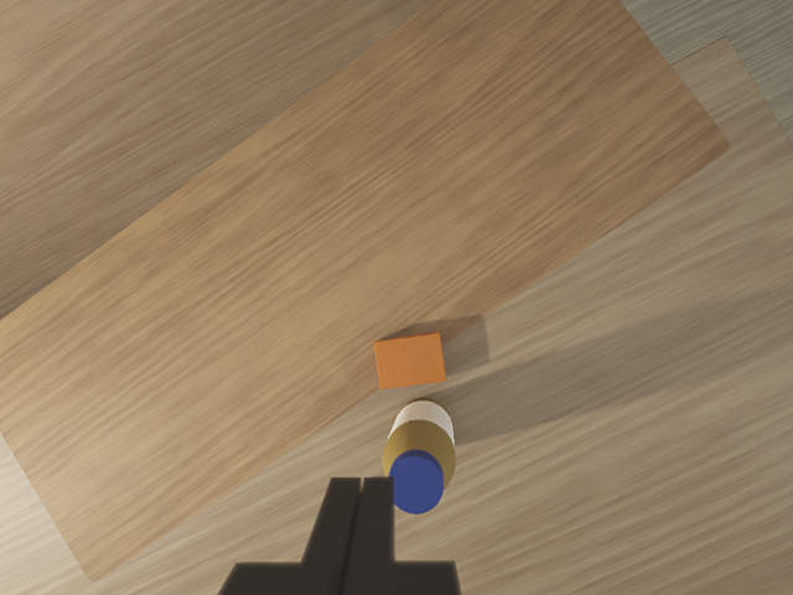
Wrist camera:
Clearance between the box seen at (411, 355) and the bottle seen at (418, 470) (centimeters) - 1.3 cm
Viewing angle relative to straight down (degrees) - 6°
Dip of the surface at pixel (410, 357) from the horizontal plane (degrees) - 0°
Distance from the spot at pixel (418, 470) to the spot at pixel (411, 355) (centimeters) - 12.4 cm
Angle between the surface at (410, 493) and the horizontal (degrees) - 0°
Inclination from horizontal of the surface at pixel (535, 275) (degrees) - 1°
